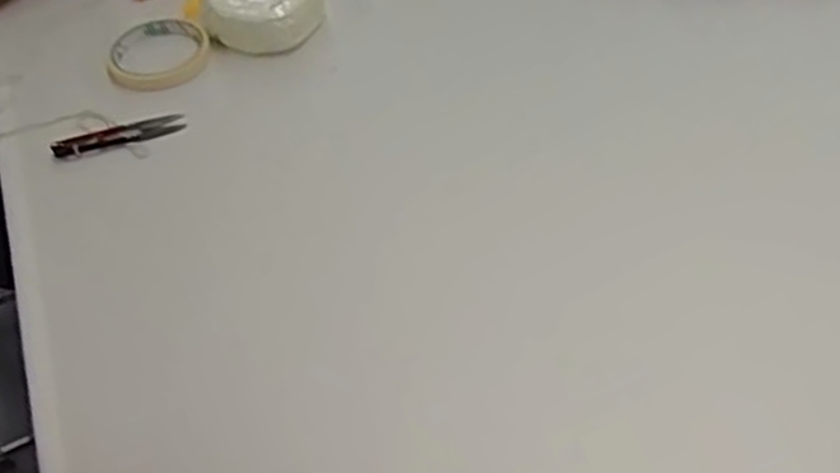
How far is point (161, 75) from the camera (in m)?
0.69
